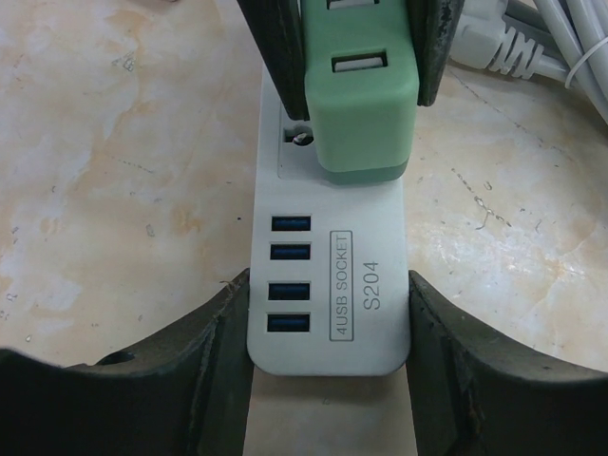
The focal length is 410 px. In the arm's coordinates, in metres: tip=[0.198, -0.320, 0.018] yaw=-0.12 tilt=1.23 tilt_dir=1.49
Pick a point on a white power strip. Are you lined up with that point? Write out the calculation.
White power strip: pixel (328, 299)
Spot straight below the gripper: (330, 281)
Gap right in the image ≈ 0.001 m
Gap up in the image ≈ -0.012 m
Image right, in the arm's axes = (cos(yaw), sin(yaw)) = (cos(-0.12), sin(-0.12)) = (0.993, -0.120)
Image up, in the arm's axes = (-sin(yaw), cos(yaw)) = (0.120, 0.993)
Move = gap right × image right + gap up × image up = 0.001 × (0.993, -0.120) + (-0.012) × (0.120, 0.993) = (0.000, -0.012) m
Target = tip + move = (0.198, -0.320) + (0.000, -0.012) = (0.198, -0.332) m
Length of the move = √(0.000² + (-0.012)²) = 0.012 m
Lined up (within 0.02 m)? 0.012 < 0.02, so yes
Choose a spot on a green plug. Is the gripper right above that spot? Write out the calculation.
Green plug: pixel (361, 75)
Spot straight below the gripper: (330, 281)
Gap right in the image ≈ 0.015 m
Gap up in the image ≈ 0.029 m
Image right, in the arm's axes = (cos(yaw), sin(yaw)) = (cos(-0.12), sin(-0.12)) = (0.993, -0.120)
Image up, in the arm's axes = (-sin(yaw), cos(yaw)) = (0.120, 0.993)
Move = gap right × image right + gap up × image up = 0.015 × (0.993, -0.120) + 0.029 × (0.120, 0.993) = (0.018, 0.027) m
Target = tip + move = (0.198, -0.320) + (0.018, 0.027) = (0.216, -0.293) m
Length of the move = √(0.018² + 0.027²) = 0.032 m
Lined up (within 0.02 m)? 0.032 ≥ 0.02, so no
